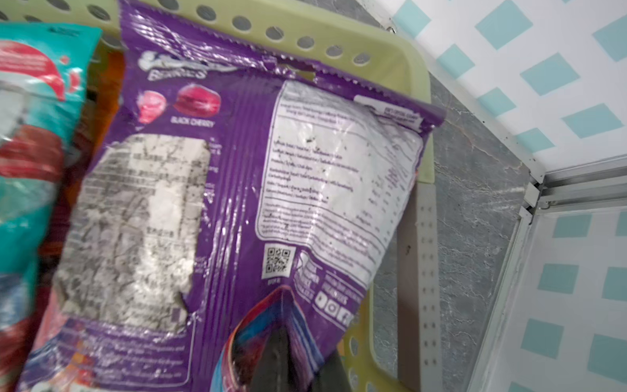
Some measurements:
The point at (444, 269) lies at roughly 0.225 m from the camera.
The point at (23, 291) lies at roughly 0.090 m from the camera.
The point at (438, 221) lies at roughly 0.230 m from the camera.
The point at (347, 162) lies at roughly 0.092 m from the camera.
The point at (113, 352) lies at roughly 0.084 m from the camera.
